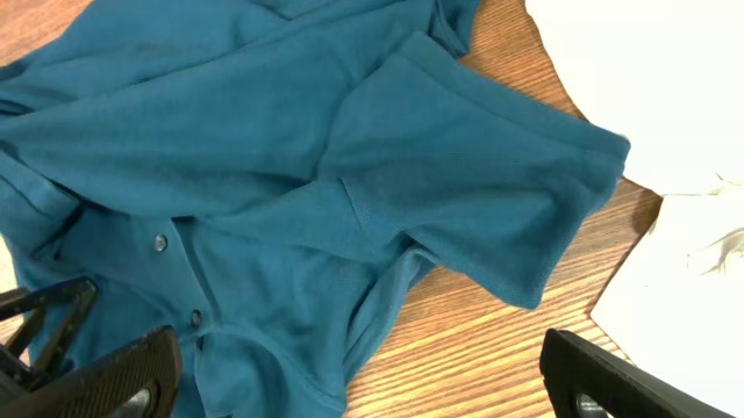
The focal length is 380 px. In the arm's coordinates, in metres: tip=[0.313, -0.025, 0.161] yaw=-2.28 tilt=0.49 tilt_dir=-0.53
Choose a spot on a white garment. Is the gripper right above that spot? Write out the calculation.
White garment: at (646, 56)
Where the gripper would land: (391, 274)
Error right in the picture ≈ 0.169 m
Error up in the picture ≈ 0.146 m
Picture right, in the arm's axes = (cos(yaw), sin(yaw)) = (cos(-2.28), sin(-2.28)) = (-0.651, -0.759)
Picture up, in the arm's axes = (-sin(yaw), cos(yaw)) = (0.759, -0.651)
Move = error right × picture right + error up × picture up = 0.169 × (-0.651, -0.759) + 0.146 × (0.759, -0.651) = (0.001, -0.223) m
New position = tip + move = (0.313, -0.025) + (0.001, -0.223) = (0.314, -0.248) m
Distance to move = √(0.001² + (-0.223)²) = 0.223 m
Lined up (within 0.02 m)? 0.223 ≥ 0.02, so no
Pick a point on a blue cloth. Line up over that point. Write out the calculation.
Blue cloth: at (274, 132)
Where the gripper would land: (391, 274)
Error right in the picture ≈ -0.085 m
Error up in the picture ≈ 0.099 m
Picture right, in the arm's axes = (cos(yaw), sin(yaw)) = (cos(-2.28), sin(-2.28)) = (-0.651, -0.759)
Picture up, in the arm's axes = (-sin(yaw), cos(yaw)) = (0.759, -0.651)
Move = error right × picture right + error up × picture up = -0.085 × (-0.651, -0.759) + 0.099 × (0.759, -0.651) = (0.130, 0.000) m
New position = tip + move = (0.313, -0.025) + (0.130, 0.000) = (0.443, -0.025) m
Distance to move = √(0.130² + 0.000²) = 0.130 m
Lined up to begin with (within 0.02 m)? 0.130 ≥ 0.02, so no
